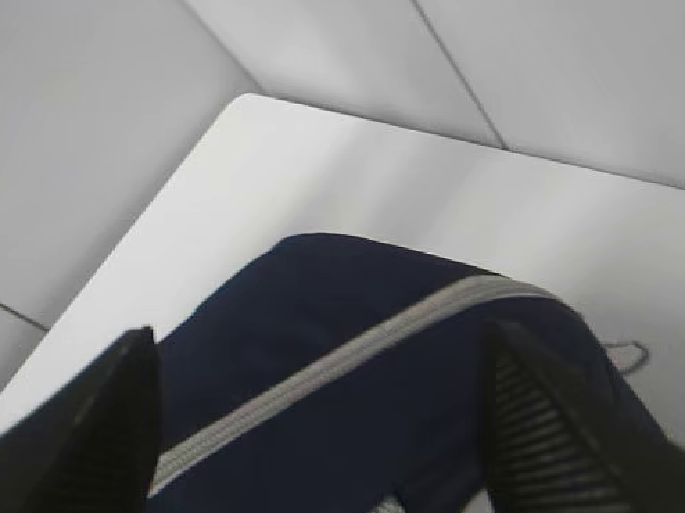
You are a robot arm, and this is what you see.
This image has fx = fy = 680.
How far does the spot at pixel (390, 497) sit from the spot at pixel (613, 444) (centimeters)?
11.1 centimeters or so.
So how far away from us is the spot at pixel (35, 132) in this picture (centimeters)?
70.7 centimeters or so.
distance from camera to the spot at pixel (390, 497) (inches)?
About 7.2 inches.
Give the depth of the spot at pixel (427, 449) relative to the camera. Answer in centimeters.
Its depth is about 19.2 centimeters.
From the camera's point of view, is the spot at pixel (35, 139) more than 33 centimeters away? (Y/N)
Y
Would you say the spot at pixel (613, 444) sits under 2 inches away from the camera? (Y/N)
N
